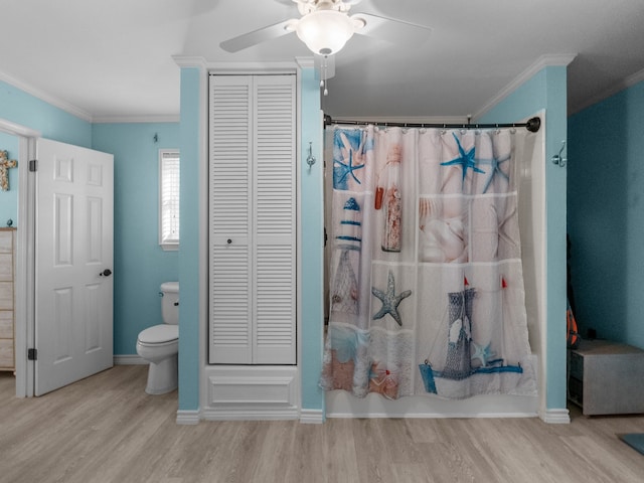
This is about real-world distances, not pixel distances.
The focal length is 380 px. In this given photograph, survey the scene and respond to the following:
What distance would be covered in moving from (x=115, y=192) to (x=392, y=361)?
10.0ft

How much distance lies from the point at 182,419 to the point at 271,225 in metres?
1.40

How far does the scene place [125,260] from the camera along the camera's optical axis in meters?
3.72

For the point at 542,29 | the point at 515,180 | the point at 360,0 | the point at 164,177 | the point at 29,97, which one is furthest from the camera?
the point at 164,177

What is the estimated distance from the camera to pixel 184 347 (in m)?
2.54

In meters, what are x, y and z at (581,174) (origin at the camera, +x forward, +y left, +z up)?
(3.41, -2.31, 0.60)

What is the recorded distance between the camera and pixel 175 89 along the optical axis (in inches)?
121

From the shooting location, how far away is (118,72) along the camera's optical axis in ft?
9.02

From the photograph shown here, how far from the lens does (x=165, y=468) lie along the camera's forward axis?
2027 mm

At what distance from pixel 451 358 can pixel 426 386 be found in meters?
0.25

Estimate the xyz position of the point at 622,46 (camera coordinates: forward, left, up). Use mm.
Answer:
(2379, -1872, 1214)

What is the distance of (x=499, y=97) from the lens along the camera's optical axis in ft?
10.4

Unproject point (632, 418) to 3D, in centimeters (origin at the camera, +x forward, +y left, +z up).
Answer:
(259, -211, -120)

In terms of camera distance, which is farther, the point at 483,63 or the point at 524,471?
the point at 483,63

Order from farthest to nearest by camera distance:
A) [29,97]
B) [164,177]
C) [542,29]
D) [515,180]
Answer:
1. [164,177]
2. [29,97]
3. [515,180]
4. [542,29]

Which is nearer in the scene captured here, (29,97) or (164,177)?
(29,97)

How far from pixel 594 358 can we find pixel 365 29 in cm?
256

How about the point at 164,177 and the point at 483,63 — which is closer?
the point at 483,63

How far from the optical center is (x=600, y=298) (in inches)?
126

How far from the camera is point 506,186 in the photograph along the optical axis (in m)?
2.53

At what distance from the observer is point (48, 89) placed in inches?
121

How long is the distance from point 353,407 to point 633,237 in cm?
244

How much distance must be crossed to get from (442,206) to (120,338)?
325cm
